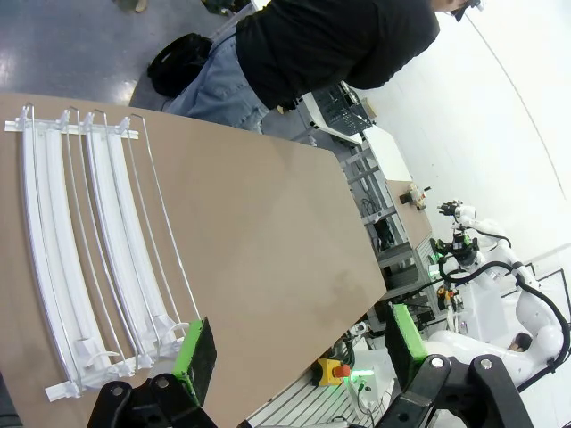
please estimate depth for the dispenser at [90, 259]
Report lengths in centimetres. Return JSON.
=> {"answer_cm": 38.3}
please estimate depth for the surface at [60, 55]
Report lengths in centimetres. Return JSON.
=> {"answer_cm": 145.8}
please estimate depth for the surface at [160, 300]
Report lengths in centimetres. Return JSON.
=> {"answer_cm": 44.9}
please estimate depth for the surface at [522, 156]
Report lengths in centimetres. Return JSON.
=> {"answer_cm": 363.0}
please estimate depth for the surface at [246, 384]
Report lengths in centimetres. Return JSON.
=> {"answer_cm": 52.3}
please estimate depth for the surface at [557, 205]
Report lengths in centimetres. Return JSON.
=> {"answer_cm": 332.7}
